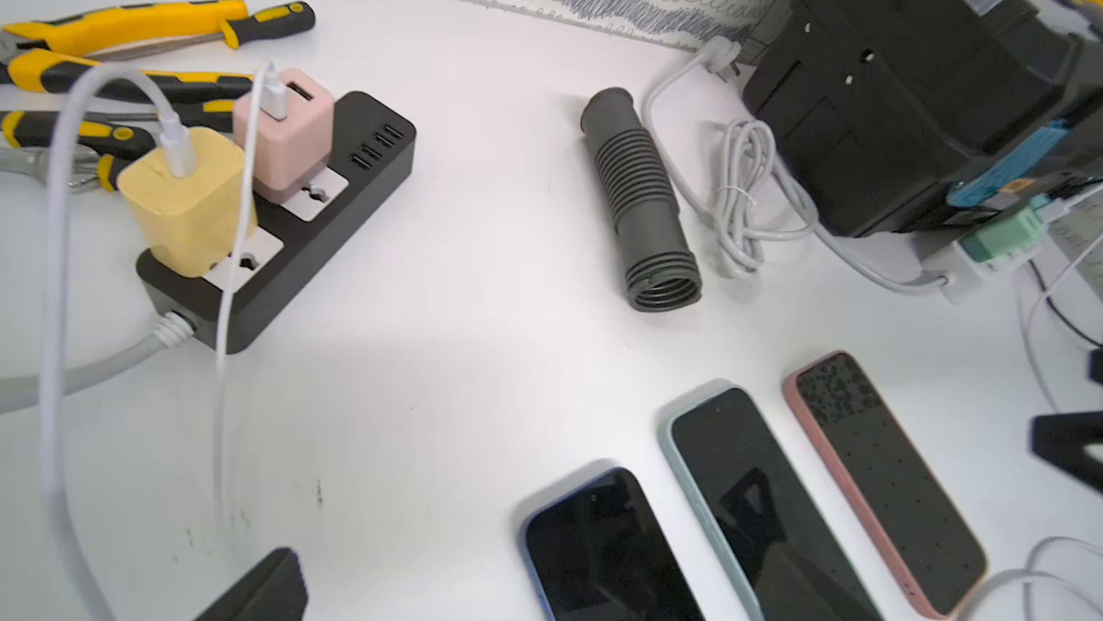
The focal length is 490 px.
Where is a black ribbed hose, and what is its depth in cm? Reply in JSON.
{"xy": [660, 264], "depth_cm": 30.1}
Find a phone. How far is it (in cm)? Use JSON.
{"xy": [926, 541], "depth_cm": 29.9}
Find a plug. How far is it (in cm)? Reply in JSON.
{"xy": [294, 137], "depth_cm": 21.6}
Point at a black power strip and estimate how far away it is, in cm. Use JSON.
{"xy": [376, 137], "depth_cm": 28.9}
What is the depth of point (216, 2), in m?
0.317
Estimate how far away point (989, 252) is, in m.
0.437
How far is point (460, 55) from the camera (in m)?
0.401
